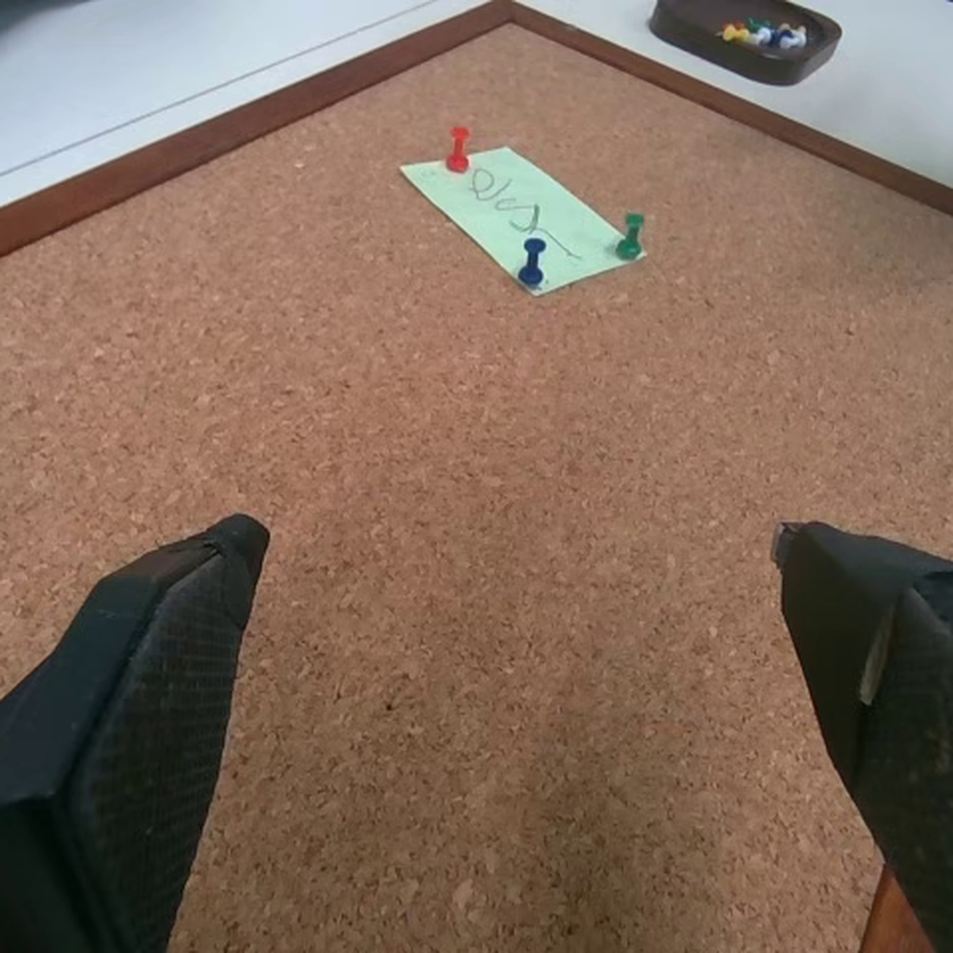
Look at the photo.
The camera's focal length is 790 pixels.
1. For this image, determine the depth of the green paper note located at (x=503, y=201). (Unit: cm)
27.7 cm.
